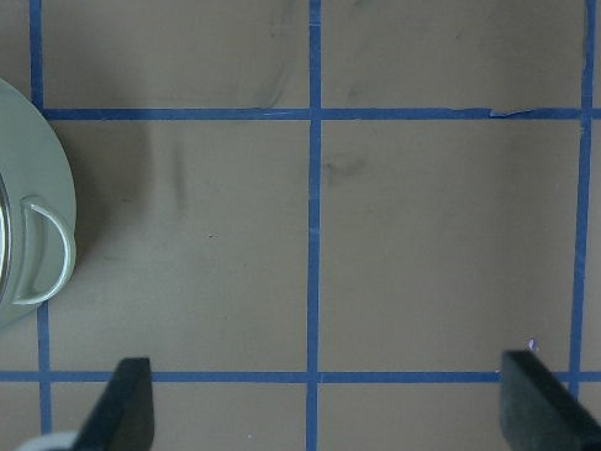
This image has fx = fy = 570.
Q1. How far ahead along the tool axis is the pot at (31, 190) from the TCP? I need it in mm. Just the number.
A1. 248

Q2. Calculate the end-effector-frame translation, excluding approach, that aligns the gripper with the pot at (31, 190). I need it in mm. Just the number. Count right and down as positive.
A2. -189, -10

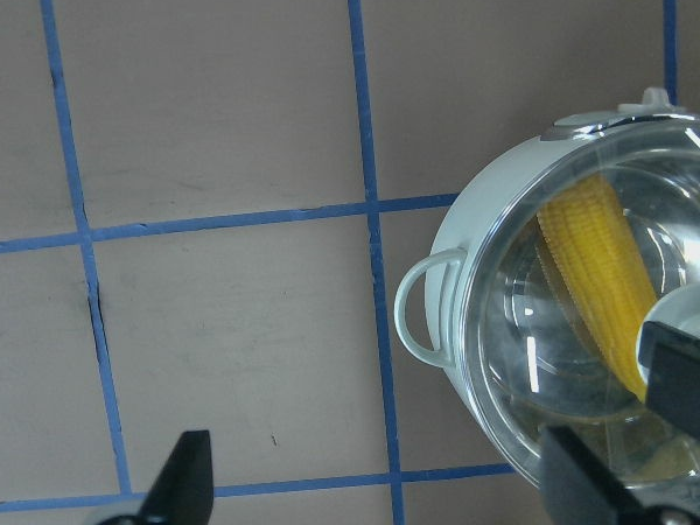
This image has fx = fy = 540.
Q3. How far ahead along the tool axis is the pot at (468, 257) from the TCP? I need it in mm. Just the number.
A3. 168

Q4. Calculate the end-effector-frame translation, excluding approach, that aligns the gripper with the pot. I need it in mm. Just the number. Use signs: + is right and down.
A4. 71, -34

